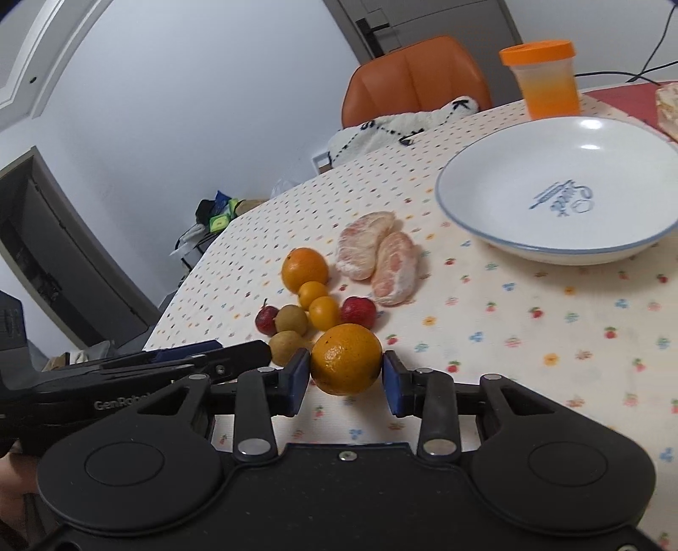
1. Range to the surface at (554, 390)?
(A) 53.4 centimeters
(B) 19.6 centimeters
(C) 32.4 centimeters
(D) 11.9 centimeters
D
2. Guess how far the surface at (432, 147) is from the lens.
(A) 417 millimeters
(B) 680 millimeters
A
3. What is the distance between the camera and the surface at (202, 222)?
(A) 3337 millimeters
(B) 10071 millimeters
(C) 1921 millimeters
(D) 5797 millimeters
C
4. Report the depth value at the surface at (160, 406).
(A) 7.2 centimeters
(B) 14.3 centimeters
A
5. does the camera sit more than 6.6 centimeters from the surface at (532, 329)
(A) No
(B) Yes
B
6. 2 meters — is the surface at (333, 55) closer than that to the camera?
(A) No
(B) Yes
B
